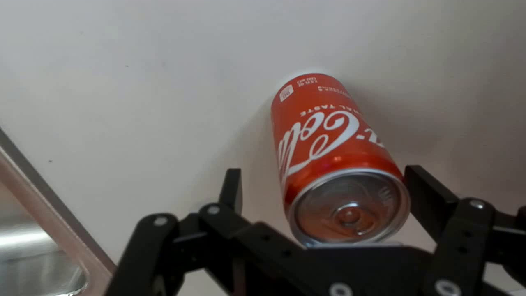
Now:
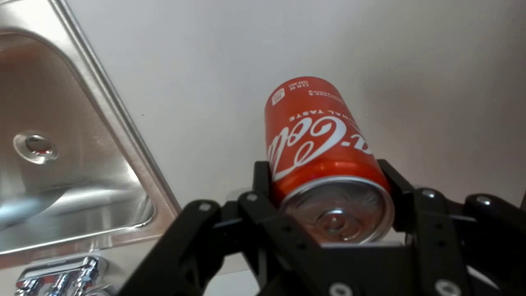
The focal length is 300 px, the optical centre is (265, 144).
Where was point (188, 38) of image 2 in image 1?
[109, 48]
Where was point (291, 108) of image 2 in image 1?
moved
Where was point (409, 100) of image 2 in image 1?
[453, 146]
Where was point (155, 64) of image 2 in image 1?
[57, 87]
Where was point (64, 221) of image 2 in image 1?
out of view
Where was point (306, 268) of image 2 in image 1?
on the gripper
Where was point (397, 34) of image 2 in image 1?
[451, 51]
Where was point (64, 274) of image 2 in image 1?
out of view
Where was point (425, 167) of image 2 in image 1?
hidden
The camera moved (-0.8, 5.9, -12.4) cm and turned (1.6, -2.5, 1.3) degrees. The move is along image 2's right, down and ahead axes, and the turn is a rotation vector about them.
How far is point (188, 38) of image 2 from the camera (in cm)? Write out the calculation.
Same point in image 1: (109, 48)
Lens distortion: small
Corrected for the turn = (109, 48) rotated by (-1.6, 2.5, -1.3) degrees = (124, 62)
Shift in x = 124 - 188 = -64 px
Pixels from centre = 124 - 265 = -141 px
Depth = (focal length * move right - pixels from centre * move ahead) / shift = (300 * (-0.8) - (-141) * (-12.4)) / (-64) = (-240 - 1748.4) / (-64) = -1988.4 / (-64) = 31.1 cm
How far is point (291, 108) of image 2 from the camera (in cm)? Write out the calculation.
Same point in image 1: it moved, so can't triangulate
Estimated depth: about 17.5 cm
